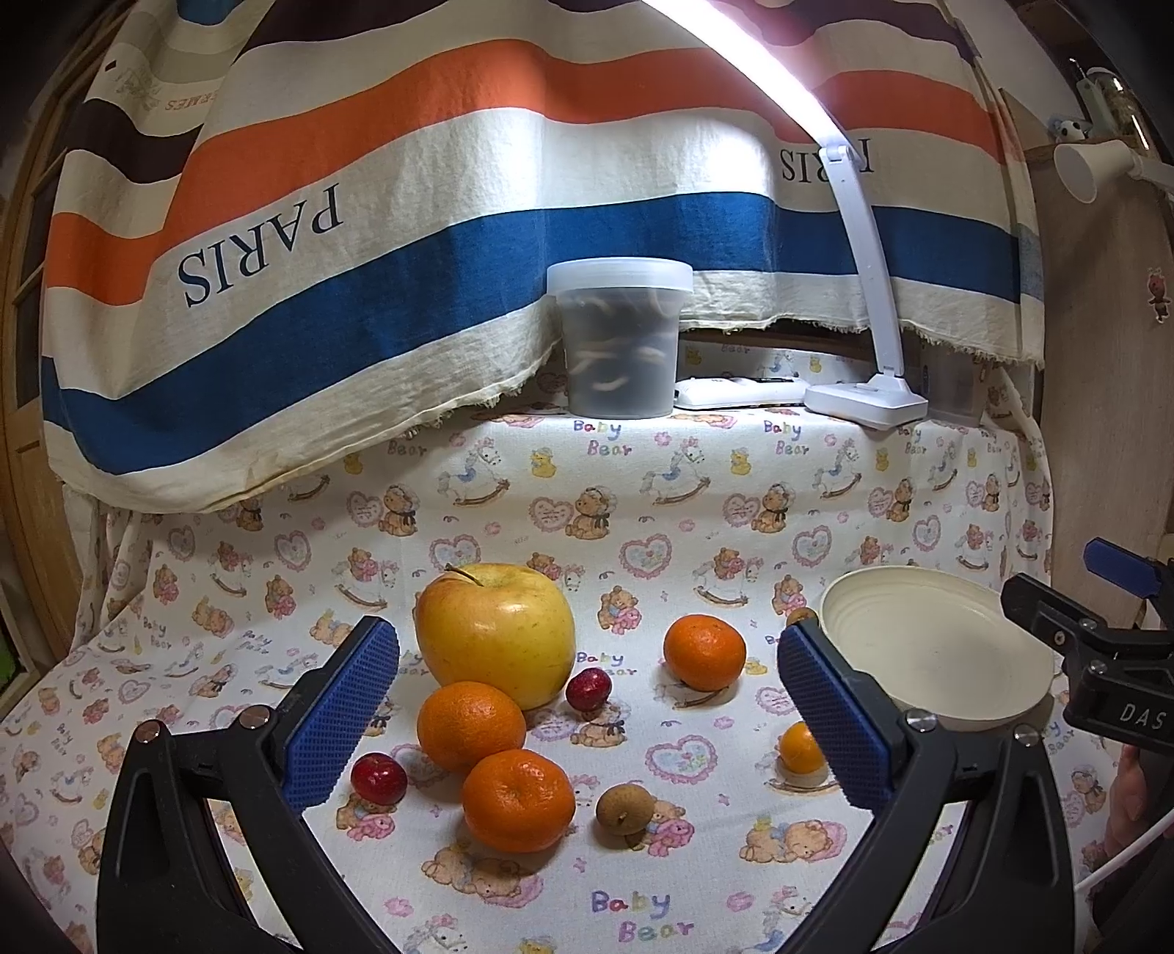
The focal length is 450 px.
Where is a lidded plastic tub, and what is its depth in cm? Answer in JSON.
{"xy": [621, 338], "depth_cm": 28.3}
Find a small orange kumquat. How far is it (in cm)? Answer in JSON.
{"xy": [802, 747], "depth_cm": 17.4}
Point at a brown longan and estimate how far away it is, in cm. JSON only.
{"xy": [621, 808], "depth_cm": 15.1}
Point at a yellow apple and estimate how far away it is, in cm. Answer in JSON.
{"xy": [496, 632], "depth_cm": 20.8}
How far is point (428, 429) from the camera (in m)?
0.283
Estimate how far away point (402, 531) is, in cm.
29.8
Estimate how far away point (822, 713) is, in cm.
7.7
